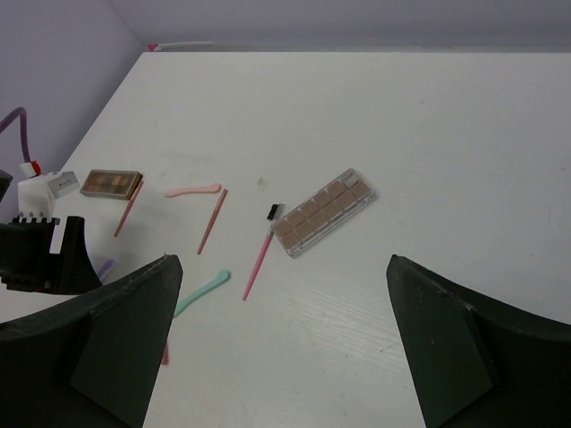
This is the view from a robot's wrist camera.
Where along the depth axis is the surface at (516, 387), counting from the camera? 65 mm
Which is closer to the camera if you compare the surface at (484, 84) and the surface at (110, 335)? the surface at (110, 335)
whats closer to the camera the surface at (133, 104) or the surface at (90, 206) the surface at (90, 206)
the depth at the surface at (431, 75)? 480 mm
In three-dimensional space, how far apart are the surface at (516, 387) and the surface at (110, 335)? 92 mm
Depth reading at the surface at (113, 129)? 717 mm
